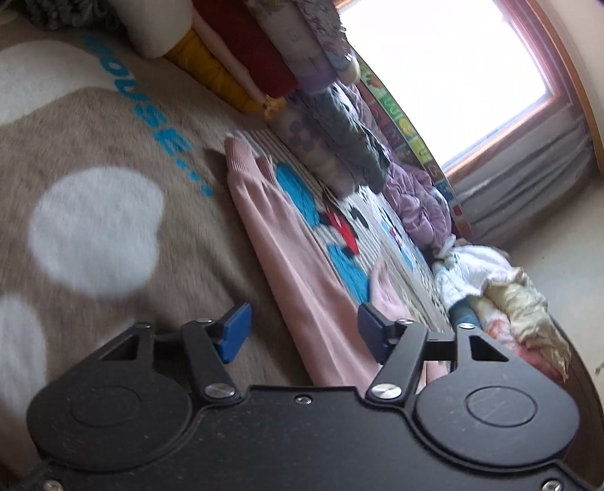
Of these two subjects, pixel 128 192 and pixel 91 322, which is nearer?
pixel 91 322

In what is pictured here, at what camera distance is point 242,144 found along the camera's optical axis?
0.23m

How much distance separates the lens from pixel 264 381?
0.13 m

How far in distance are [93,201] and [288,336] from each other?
5.30 inches

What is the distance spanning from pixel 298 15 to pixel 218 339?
303mm

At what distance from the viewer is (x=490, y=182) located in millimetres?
1630

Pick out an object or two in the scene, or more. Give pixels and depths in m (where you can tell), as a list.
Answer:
- stretched sleeve (286, 260)
- brown paw-print blanket (94, 226): 0.096 m

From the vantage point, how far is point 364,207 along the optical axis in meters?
0.66

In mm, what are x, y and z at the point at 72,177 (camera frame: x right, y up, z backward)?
(-106, 30, -94)

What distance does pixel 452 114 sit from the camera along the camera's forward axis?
1.60m

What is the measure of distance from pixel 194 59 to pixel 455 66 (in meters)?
1.94

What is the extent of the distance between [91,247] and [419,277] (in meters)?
0.91

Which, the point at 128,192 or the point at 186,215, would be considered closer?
the point at 128,192

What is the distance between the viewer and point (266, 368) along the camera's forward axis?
138 millimetres

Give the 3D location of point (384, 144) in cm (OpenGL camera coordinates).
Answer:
(49.8, 60.5, -160.0)

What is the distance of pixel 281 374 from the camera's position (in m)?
0.14

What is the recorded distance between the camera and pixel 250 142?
0.29 meters

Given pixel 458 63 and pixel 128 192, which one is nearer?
pixel 128 192
